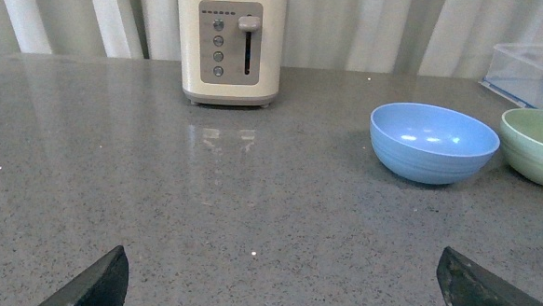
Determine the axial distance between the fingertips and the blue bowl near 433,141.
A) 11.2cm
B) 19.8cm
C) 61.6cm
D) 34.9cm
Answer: D
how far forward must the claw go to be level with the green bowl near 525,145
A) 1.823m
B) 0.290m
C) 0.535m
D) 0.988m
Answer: B
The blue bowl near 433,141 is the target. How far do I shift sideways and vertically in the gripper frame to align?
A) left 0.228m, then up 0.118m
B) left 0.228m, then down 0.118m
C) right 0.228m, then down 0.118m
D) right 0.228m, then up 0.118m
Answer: C
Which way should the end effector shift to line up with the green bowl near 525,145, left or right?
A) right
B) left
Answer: A
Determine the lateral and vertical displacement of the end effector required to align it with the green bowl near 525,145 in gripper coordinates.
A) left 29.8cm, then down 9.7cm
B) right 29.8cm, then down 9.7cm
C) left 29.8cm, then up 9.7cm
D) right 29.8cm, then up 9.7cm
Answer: B
